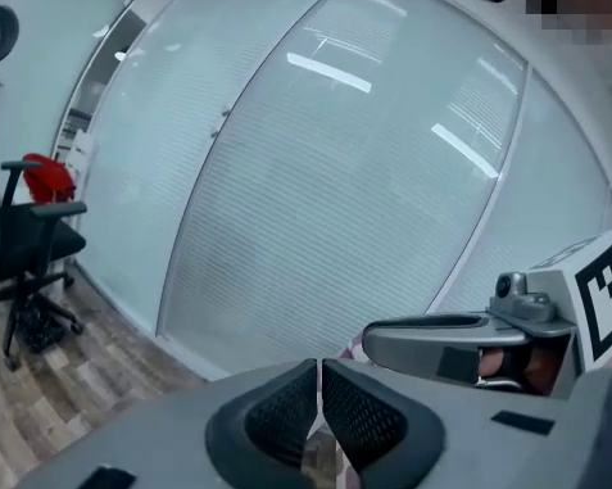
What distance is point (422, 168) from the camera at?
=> 60.7 centimeters
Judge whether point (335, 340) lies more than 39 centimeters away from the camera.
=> Yes
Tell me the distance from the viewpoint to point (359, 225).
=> 65.7 centimeters
